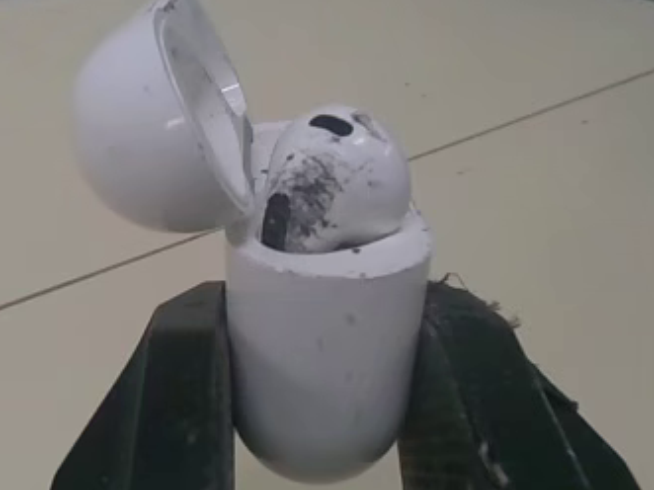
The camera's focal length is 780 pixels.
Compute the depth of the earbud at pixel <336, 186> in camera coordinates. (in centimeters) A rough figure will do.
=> It's roughly 7 cm from the lens.
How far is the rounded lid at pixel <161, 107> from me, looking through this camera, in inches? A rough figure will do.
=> That's 3 in.
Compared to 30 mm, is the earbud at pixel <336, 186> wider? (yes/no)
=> no
